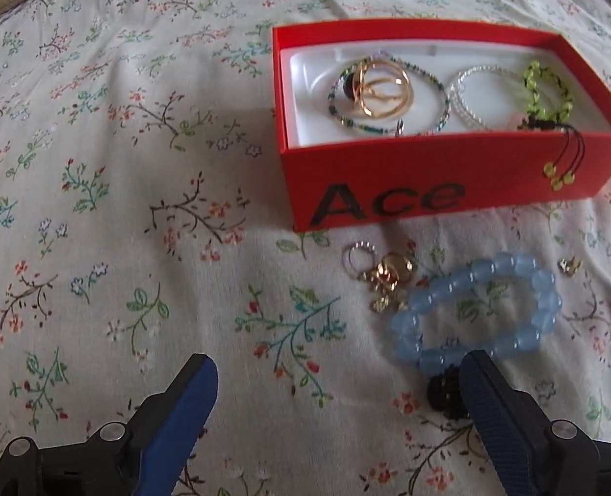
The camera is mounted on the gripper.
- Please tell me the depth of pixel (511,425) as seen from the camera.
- 6.9 centimetres
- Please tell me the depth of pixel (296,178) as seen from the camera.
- 13.3 centimetres
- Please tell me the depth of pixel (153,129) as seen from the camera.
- 20.0 centimetres
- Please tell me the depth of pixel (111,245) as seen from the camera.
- 16.8 centimetres
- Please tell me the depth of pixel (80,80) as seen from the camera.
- 24.2 centimetres
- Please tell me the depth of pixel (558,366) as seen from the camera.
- 12.3 centimetres
